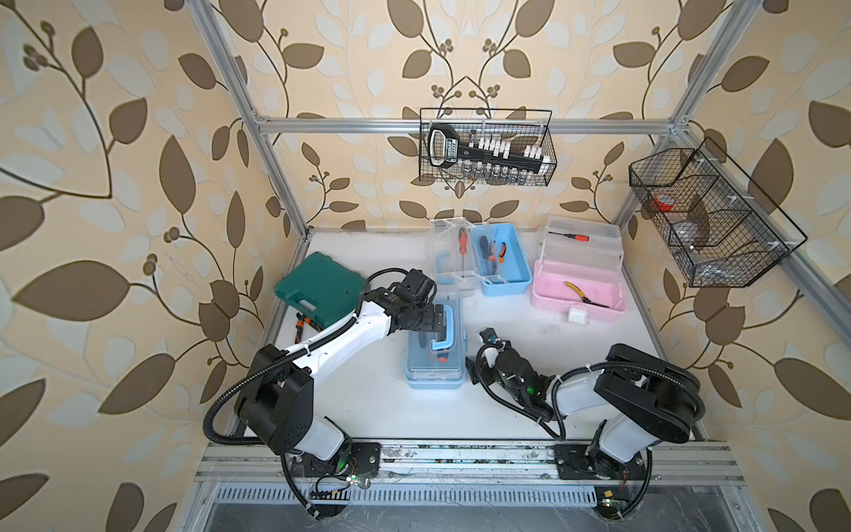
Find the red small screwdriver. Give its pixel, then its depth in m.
(583, 238), 1.042 m
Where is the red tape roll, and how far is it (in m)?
(665, 201), 0.820 m
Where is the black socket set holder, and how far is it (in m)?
(446, 150), 0.880 m
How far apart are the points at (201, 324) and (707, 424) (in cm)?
127.3
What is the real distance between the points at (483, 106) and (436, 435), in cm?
87.0
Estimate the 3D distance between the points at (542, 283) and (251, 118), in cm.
99.6
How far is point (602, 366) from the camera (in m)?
0.53
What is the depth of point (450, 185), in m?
1.12
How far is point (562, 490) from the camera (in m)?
0.72
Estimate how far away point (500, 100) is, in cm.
88.8
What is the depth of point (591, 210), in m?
1.19
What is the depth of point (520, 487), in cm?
72.1
